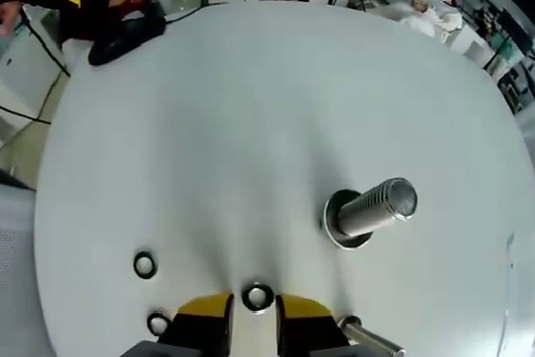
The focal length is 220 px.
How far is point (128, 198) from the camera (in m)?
0.138
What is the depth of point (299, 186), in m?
0.137
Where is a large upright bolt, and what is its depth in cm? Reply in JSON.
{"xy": [372, 208], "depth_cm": 7.9}
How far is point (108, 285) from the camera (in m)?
0.122
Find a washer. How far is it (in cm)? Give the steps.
Pixel: (258, 296)
Edges: (244, 304), (272, 290)
Size in pixels = sqrt((272 - 244)^2 + (304 - 290)^2) = 31 px
Real size: about 1.8 cm
Distance from the camera = focal length * real size / size in pixels = 220 * 1.8 / 31 = 12.8 cm
